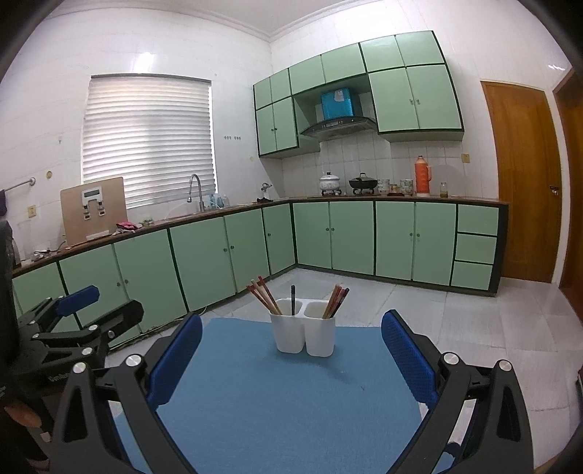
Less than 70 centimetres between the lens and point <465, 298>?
no

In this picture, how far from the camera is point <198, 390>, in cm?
Depth: 39.1 centimetres.

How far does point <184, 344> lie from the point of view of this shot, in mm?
I'd say 97 millimetres.

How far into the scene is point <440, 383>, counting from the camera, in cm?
Around 6.3 centimetres.

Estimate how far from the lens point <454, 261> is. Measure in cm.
Maybe 148.5 centimetres.

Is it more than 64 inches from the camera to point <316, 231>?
yes

